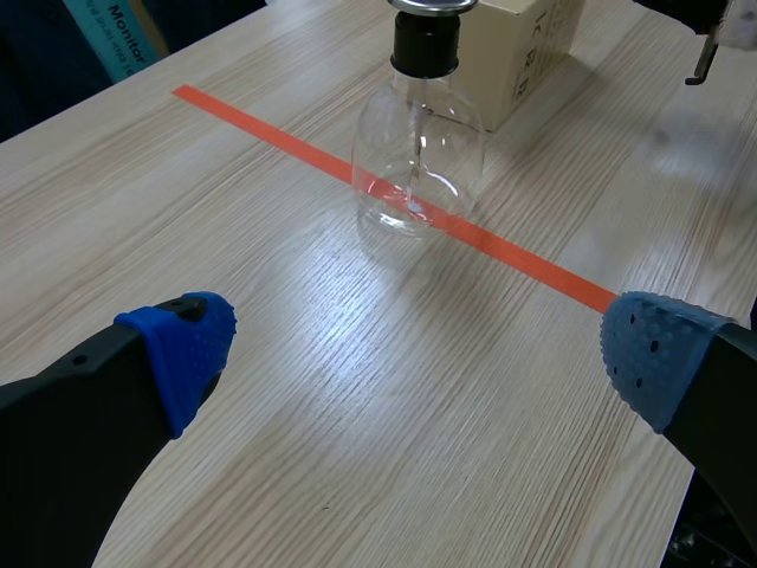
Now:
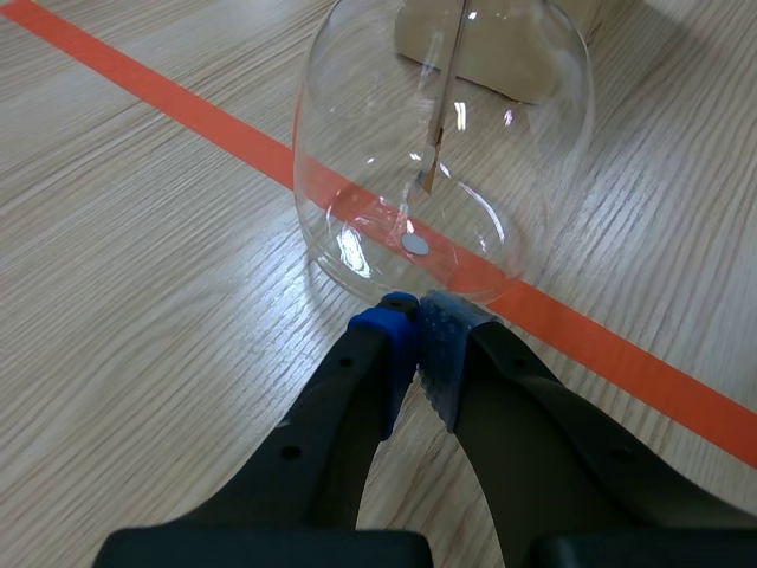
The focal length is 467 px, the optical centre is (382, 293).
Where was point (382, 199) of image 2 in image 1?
[397, 186]
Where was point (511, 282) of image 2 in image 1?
[463, 222]
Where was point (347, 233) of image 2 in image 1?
[378, 203]
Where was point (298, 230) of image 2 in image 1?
[353, 203]
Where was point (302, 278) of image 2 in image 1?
[355, 225]
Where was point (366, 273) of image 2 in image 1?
[387, 221]
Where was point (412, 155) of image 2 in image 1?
[410, 162]
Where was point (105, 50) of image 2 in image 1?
[237, 112]
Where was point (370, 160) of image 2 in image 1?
[389, 166]
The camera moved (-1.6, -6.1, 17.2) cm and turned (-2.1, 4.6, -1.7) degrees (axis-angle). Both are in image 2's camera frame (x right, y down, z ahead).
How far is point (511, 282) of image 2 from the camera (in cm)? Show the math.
In image 1: (463, 222)
Lens distortion: small
Corrected for the turn = (463, 222) rotated by (2.1, -4.6, 1.7) degrees = (428, 207)
Disparity in x = 428 - 511 = -83 px
Pixels from centre = 428 - 382 = 46 px
Depth = (focal length * move right - pixels from centre * move ahead) / disparity = (467 * (-1.6) - 46 * 17.2) / (-83) = (-747.2 - 791.2) / (-83) = -1538.4 / (-83) = 18.5 cm
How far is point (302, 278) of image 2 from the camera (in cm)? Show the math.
In image 1: (355, 225)
Lens distortion: small
Corrected for the turn = (355, 225) rotated by (2.1, -4.6, 1.7) degrees = (319, 205)
Disparity in y = 205 - 278 = -73 px
Pixels from centre = 205 - 293 = -88 px
Depth = (focal length * move down - pixels from centre * move ahead) / disparity = (467 * (-6.1) - (-88) * 17.2) / (-73) = (-2848.7 - (-1513.6)) / (-73) = -1335.1 / (-73) = 18.3 cm
